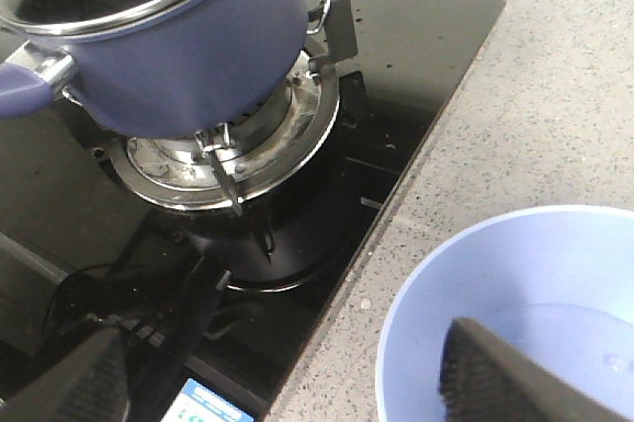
If each half of the frame held a separate inventory, which half's inventory, left or right, would be missing the light blue bowl seen at [544, 274]?
Left

Pushing the light blue bowl seen at [544, 274] rightward: does that bring it nearer the image centre?
No

